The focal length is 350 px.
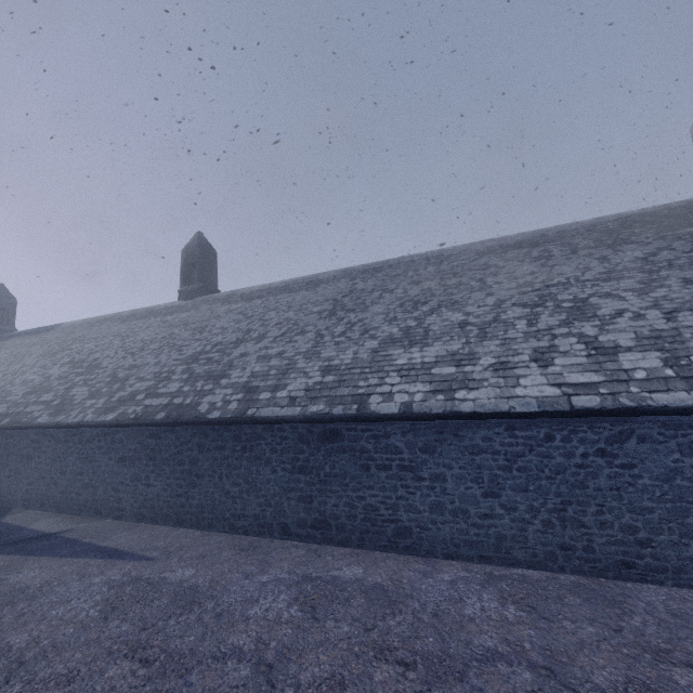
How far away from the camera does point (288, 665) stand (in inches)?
170

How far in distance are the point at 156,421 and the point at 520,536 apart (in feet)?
31.1

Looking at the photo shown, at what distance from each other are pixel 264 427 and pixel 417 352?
14.3 ft

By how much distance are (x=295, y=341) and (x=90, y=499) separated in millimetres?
8053

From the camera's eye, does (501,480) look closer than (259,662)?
No

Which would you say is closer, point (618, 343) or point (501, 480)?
point (501, 480)

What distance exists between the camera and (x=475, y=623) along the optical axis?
16.2 ft

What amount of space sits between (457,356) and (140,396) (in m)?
10.1

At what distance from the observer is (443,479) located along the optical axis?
278 inches

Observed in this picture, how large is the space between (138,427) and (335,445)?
21.4ft

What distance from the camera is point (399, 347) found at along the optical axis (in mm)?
9383

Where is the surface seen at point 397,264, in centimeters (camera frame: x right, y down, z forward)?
(216, -344, 1457)

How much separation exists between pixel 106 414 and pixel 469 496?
434 inches

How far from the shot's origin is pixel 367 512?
24.8 ft

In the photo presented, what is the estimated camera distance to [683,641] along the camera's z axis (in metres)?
4.39

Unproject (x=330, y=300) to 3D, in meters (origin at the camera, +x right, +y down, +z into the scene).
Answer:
(-0.61, -1.80, 13.52)

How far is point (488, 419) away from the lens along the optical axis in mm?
6930

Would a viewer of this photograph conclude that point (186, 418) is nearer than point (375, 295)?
Yes

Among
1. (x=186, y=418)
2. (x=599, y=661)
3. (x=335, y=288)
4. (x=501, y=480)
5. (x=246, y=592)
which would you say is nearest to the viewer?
(x=599, y=661)

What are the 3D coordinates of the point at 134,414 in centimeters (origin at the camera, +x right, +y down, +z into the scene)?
(-648, 207, 1061)

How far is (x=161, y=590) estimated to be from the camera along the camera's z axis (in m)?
6.21

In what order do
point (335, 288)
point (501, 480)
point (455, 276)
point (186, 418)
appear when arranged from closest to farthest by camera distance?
point (501, 480) < point (186, 418) < point (455, 276) < point (335, 288)

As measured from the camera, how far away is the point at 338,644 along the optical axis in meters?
4.63
